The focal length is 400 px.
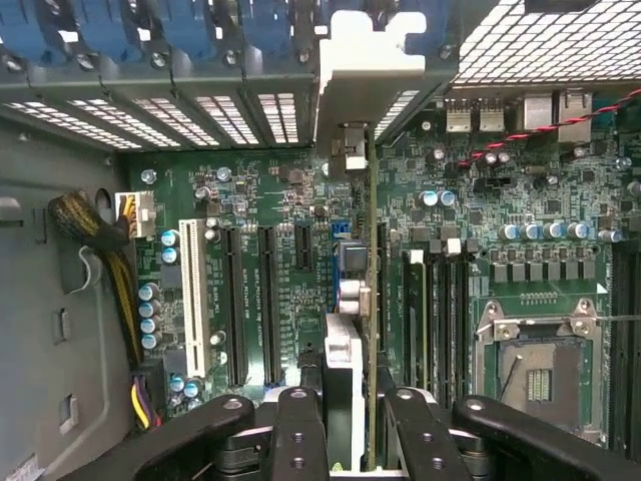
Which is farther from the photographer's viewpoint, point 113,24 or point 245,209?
point 245,209

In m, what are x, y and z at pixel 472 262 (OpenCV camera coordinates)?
(0.088, 0.010, 0.227)

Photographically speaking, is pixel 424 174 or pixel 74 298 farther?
pixel 424 174

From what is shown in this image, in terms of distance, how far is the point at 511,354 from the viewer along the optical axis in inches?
9.02

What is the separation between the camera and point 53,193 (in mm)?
163

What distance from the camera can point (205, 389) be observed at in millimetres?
226

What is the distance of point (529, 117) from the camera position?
19.6cm

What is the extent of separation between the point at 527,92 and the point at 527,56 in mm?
44

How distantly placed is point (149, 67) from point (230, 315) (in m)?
0.144

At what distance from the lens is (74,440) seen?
172 mm

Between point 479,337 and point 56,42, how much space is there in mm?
227

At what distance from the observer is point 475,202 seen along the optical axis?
0.225m

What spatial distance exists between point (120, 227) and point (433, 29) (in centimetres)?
14.7

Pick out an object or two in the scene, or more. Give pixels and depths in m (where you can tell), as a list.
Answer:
- gpu [371,252]
- motherboard [289,200]: 0.222 m

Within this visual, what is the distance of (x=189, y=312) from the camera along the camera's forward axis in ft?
0.696

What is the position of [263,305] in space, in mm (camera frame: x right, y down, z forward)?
(-31, 34, 224)

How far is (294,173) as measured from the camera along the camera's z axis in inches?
8.63

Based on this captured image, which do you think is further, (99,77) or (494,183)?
(494,183)
